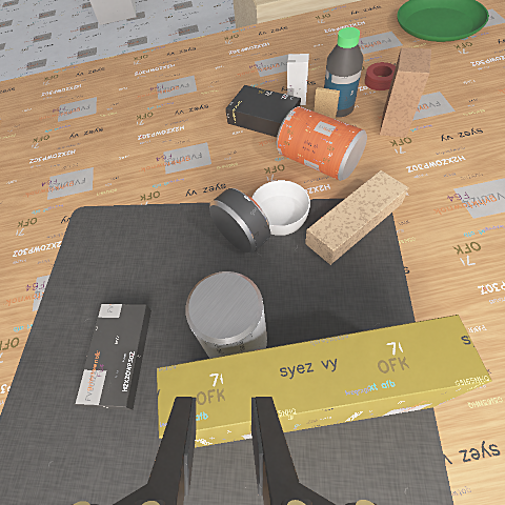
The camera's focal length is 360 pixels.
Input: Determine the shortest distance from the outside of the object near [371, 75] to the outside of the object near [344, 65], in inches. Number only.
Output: 1.8
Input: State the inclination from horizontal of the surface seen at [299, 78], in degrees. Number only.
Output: 90
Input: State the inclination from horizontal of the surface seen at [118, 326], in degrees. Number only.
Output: 0
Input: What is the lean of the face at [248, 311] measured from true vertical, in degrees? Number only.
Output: 90
